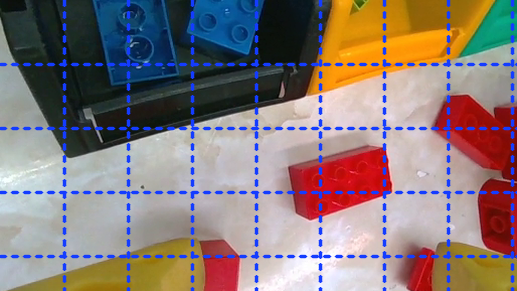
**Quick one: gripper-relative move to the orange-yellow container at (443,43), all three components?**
8.1 cm right, 0.2 cm up and 18.5 cm forward

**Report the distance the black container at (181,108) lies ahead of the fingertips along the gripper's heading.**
Around 10.2 cm

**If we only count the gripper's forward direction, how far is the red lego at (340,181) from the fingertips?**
Around 13.5 cm

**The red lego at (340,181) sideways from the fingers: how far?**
1.4 cm right

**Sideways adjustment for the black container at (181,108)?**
6.5 cm left

